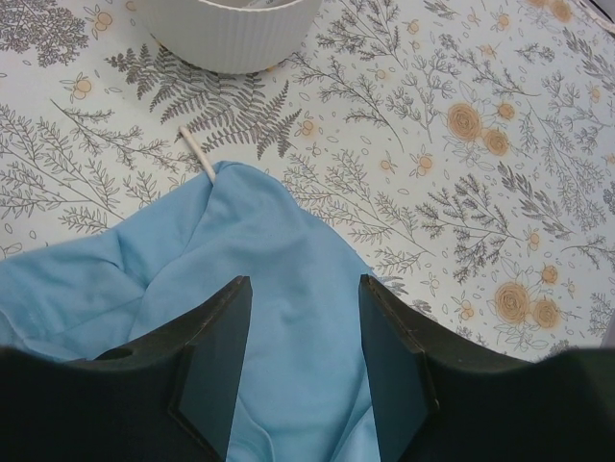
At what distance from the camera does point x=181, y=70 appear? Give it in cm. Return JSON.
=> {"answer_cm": 30.7}
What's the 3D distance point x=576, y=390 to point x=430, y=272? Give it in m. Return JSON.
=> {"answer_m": 0.318}
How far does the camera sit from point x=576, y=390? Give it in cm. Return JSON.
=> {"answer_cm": 3.3}
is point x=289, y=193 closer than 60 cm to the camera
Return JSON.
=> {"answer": true}
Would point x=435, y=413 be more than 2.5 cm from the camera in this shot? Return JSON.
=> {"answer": true}
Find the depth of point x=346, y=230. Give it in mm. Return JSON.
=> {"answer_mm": 324}
